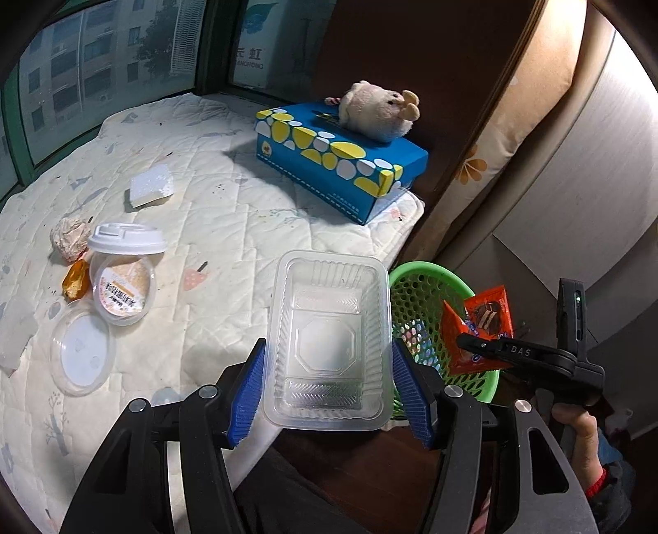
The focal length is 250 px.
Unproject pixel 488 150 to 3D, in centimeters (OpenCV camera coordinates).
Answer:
(42.7, -34.5, 51.2)

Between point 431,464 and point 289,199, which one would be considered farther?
point 431,464

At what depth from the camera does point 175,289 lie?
219mm

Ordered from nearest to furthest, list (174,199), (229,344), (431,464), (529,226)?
(229,344) → (174,199) → (529,226) → (431,464)

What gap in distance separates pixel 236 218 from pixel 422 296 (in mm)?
360

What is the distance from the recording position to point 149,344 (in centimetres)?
18.1

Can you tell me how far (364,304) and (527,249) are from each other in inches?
26.15

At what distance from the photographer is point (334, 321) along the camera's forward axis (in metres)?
0.145

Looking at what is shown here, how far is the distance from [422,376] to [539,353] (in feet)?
0.532

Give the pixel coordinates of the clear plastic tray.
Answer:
(329,332)

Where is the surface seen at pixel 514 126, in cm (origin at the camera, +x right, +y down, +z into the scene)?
(47.5, -39.0, 42.4)

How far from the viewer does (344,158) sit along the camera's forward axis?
27.1cm

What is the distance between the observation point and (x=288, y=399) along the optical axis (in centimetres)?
12.2

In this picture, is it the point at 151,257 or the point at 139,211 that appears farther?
the point at 139,211

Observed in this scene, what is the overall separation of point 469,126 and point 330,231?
28.2 cm

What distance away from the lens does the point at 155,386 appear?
16.3cm

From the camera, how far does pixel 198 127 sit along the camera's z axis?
0.411m

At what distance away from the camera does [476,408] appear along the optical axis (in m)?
0.063
